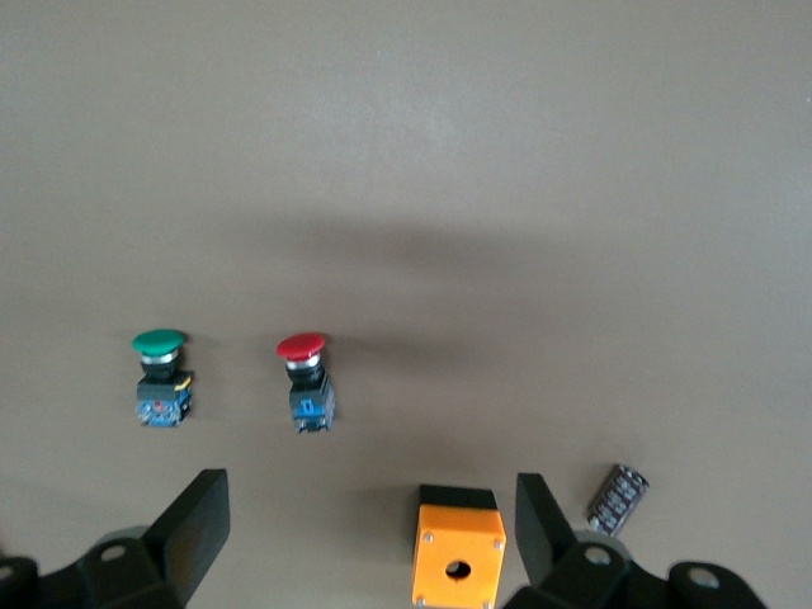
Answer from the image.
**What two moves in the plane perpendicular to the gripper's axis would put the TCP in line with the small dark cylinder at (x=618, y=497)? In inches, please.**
8.0 in to the right, then 5.8 in down

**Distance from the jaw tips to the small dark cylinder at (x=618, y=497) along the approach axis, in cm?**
About 26.3 cm

